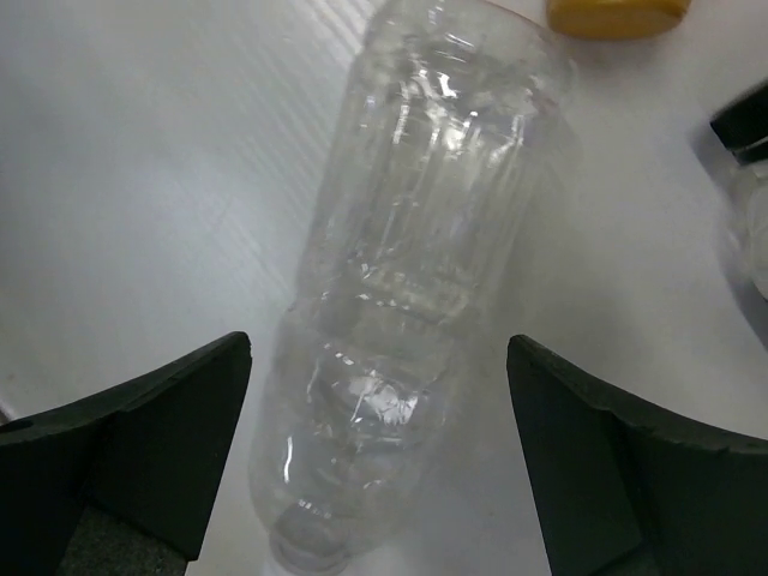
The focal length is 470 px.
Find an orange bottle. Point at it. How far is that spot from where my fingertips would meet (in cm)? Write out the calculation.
Where the fingertips would meet: at (376, 345), depth: about 14.9 cm
Orange bottle: at (582, 18), depth: about 13.7 cm
Forward = object depth - fingertip depth = 13.7 - 14.9 = -1.2 cm
Right of the fingertips: about 6.1 cm
Down from the fingertips: about -9.8 cm
Distance = sqrt(forward^2 + right^2 + down^2) = sqrt((-1.2)^2 + 6.1^2 + (-9.8)^2) = 11.6 cm
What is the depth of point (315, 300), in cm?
19.0
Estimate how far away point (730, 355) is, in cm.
17.6
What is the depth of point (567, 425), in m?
0.097
